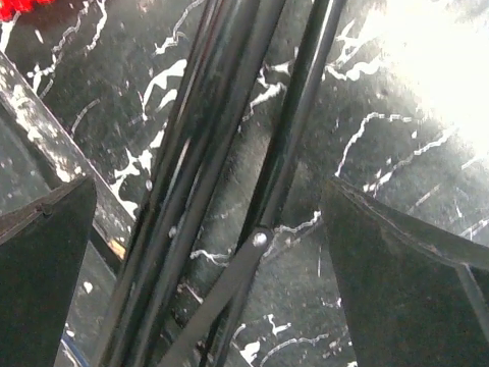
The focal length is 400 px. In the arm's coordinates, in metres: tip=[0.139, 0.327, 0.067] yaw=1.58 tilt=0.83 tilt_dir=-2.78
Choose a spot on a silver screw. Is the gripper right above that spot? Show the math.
Silver screw: at (261, 239)
Where the gripper would land: (244, 164)
Gap right in the image: about 0.013 m
Gap up in the image: about -0.031 m
Image right, in the arm's axes = (cos(yaw), sin(yaw)) = (cos(1.58), sin(1.58)) = (-0.009, 1.000)
Image up, in the arm's axes = (-sin(yaw), cos(yaw)) = (-1.000, -0.009)
Move = gap right * image right + gap up * image up = 0.013 * (-0.009, 1.000) + (-0.031) * (-1.000, -0.009) = (0.031, 0.013) m
Goal = tip + move = (0.139, 0.327) + (0.031, 0.013) = (0.170, 0.340) m
Distance to move = sqrt(0.031^2 + 0.013^2) = 0.034 m
Lined up (within 0.02 m)? 0.034 >= 0.02, so no
